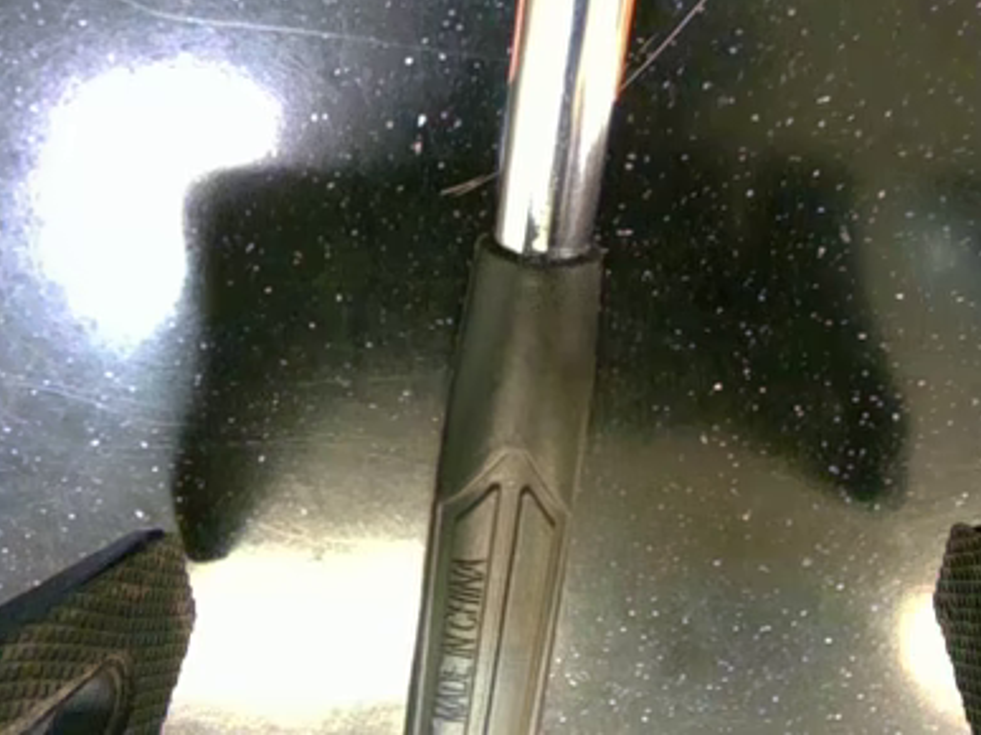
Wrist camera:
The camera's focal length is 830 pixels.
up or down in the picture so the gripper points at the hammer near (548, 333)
Needs to go up.

